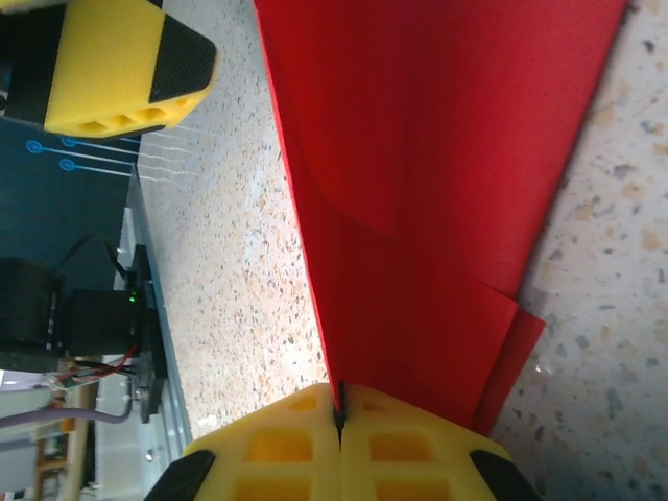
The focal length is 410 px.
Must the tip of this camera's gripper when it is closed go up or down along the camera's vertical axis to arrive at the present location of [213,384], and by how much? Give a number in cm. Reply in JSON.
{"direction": "down", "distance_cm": 3.8}

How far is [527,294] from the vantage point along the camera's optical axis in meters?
0.076

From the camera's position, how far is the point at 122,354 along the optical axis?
15.08 inches

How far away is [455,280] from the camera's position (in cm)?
8.5

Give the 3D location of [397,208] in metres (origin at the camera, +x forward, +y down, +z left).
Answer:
(0.096, -0.011, -0.014)

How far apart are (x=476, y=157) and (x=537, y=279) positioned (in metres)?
0.027

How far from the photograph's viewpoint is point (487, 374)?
7.9cm

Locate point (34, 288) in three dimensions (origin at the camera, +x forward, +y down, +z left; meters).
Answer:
(0.338, 0.028, 0.251)

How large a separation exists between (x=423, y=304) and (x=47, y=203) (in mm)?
675

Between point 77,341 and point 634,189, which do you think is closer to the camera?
point 634,189

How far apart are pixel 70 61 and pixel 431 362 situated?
5.78 inches

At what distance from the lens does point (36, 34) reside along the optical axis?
135 millimetres

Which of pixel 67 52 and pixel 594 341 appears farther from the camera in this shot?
pixel 67 52

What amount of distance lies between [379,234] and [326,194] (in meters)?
0.016

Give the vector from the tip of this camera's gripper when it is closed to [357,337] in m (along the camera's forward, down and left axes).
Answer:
(0.002, -0.015, -0.004)

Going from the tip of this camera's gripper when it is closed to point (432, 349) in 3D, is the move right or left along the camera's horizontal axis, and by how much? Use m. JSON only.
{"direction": "right", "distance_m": 0.019}

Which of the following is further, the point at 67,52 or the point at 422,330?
the point at 67,52

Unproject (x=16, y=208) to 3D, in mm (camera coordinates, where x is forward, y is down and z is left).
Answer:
(581, -67, 459)

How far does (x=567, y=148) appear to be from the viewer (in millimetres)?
71

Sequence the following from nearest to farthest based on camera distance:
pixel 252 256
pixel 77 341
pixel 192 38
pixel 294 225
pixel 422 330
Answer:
pixel 422 330 < pixel 192 38 < pixel 294 225 < pixel 252 256 < pixel 77 341

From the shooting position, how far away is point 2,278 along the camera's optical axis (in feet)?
1.067

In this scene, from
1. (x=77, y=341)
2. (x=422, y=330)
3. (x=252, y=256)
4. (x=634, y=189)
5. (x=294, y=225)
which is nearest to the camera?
(x=634, y=189)

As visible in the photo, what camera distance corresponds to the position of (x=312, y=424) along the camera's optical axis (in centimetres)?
7.0

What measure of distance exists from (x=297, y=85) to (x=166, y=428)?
305 mm

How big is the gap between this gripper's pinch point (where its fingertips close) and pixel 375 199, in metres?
0.049

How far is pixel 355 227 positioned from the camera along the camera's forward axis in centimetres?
9.8

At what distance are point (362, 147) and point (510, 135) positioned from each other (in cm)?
3.4
